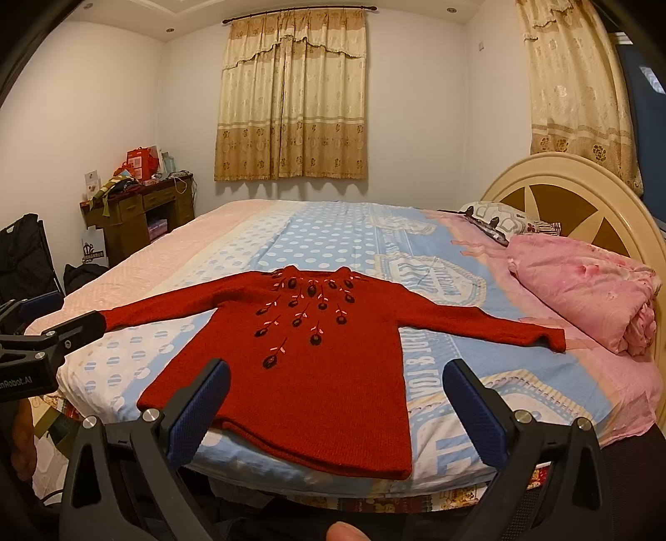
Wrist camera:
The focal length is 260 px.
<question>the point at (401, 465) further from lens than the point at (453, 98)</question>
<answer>No</answer>
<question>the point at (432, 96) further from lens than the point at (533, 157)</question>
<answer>Yes</answer>
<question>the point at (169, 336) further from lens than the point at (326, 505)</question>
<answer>Yes</answer>
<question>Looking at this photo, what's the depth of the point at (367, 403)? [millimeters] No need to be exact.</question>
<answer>293</answer>
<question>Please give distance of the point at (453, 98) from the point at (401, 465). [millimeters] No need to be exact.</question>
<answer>2741</answer>
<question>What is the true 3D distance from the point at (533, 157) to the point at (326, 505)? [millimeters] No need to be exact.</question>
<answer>1736</answer>
